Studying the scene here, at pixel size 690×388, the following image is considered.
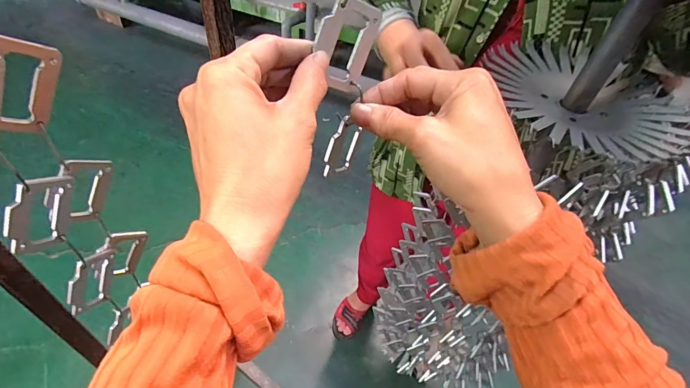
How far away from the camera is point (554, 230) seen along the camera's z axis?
195 millimetres

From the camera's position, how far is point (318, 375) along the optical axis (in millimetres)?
1258

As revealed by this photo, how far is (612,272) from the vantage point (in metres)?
1.538

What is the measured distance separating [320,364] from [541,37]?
1168mm

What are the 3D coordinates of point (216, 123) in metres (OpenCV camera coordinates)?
(-0.059, -0.032, 0.166)

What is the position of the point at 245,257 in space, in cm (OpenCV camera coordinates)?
(-4.3, 2.8, 15.9)

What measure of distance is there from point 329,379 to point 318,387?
1.74 inches

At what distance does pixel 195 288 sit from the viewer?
0.475 feet

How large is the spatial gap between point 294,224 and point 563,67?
1.277m

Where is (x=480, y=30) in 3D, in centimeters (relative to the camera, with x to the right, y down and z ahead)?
(17.2, -21.0, 48.8)

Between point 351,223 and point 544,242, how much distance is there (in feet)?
4.828

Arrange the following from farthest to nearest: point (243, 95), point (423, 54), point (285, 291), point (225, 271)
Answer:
point (285, 291), point (423, 54), point (243, 95), point (225, 271)

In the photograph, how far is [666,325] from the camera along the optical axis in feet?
4.887

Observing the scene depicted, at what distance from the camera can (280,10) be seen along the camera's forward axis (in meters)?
2.643

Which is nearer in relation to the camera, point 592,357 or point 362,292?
point 592,357

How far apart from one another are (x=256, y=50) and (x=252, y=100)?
1.33 inches

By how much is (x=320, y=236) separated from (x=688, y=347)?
4.692ft

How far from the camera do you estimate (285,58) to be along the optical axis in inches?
8.06

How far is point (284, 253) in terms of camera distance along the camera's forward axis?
1.506 meters

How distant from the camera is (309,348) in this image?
1.299 m

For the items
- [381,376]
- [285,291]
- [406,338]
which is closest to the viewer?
[406,338]

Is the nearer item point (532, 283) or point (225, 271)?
point (225, 271)
